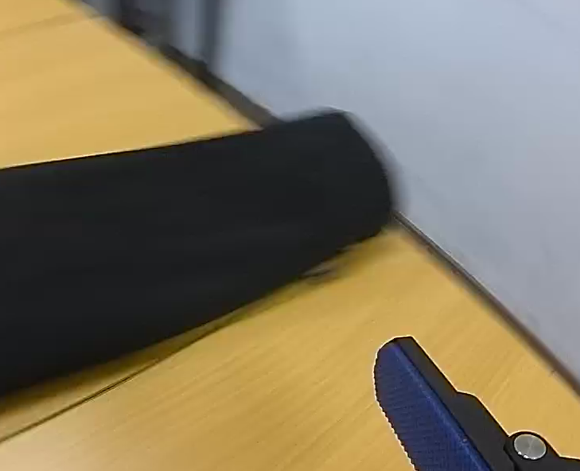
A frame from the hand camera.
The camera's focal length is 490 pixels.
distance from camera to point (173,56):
67.5 in
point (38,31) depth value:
17.3 in
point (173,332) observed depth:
9.9 in
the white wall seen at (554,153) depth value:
40.0 in
